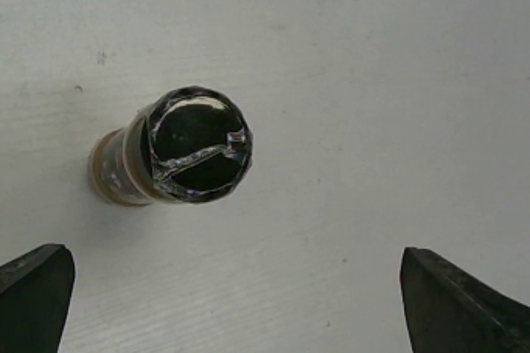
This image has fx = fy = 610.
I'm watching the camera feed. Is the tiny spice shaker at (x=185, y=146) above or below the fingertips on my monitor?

above

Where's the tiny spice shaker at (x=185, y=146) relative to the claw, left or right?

left

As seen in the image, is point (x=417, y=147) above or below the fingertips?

above

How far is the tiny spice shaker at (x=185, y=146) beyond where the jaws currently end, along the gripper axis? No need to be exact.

roughly 6 centimeters

